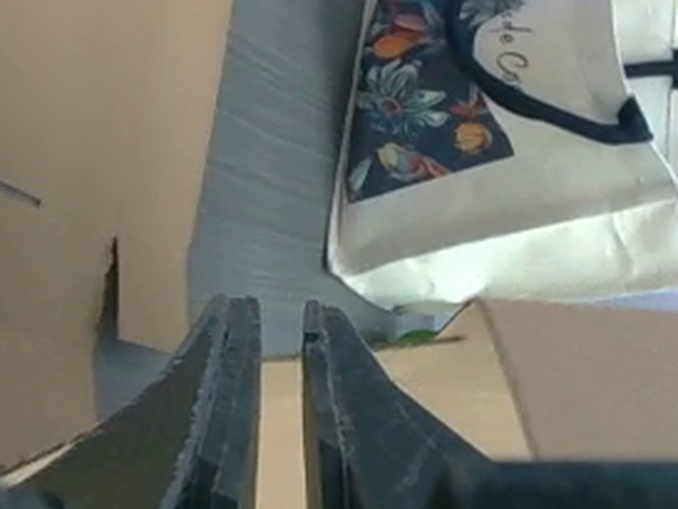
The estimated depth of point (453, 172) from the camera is 737 millimeters.
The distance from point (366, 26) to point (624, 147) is 244 millimeters.
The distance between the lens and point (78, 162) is 498 millimeters.
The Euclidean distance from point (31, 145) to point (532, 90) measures 346 millimeters.
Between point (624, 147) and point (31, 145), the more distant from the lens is point (624, 147).
